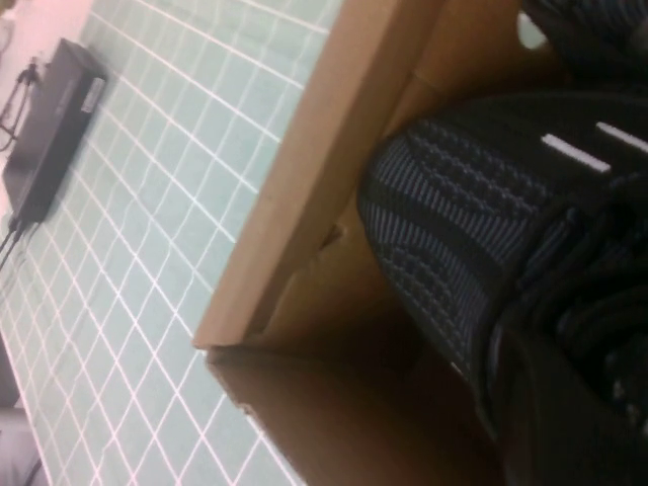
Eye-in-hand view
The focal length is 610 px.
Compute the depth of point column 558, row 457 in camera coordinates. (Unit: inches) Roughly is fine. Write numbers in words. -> two inches
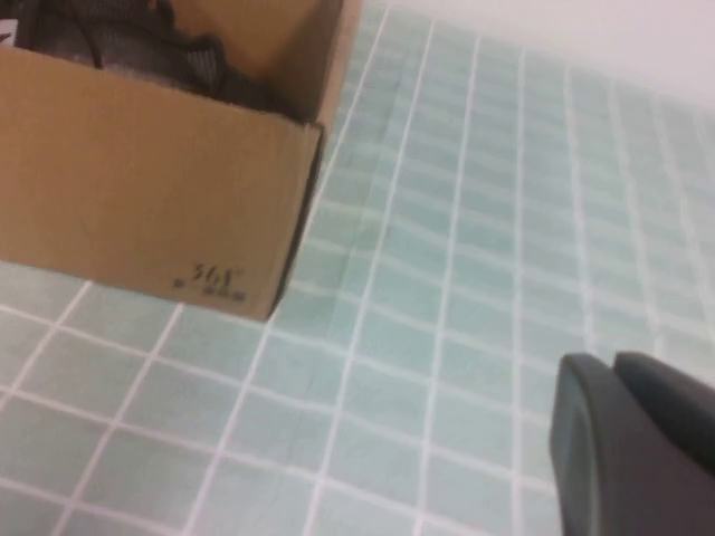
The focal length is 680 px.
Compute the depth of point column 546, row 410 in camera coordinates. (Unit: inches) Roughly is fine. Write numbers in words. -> sixteen inches
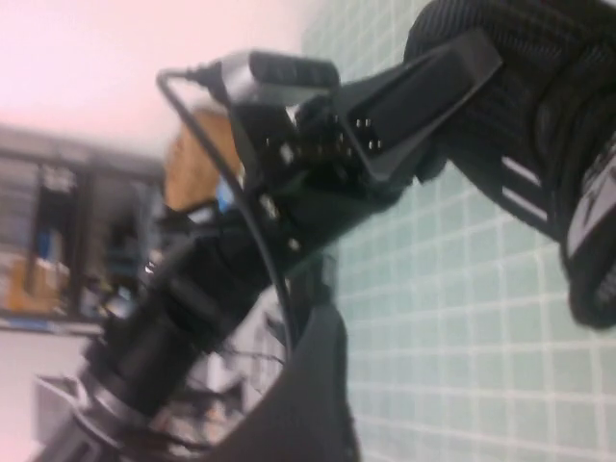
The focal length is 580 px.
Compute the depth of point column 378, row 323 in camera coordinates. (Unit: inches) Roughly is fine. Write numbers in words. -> thirty-six inches
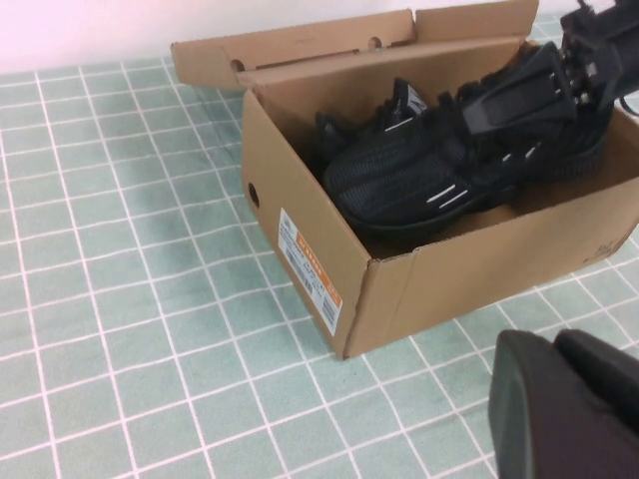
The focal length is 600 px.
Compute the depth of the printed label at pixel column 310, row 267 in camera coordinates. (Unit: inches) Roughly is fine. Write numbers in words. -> nineteen inches
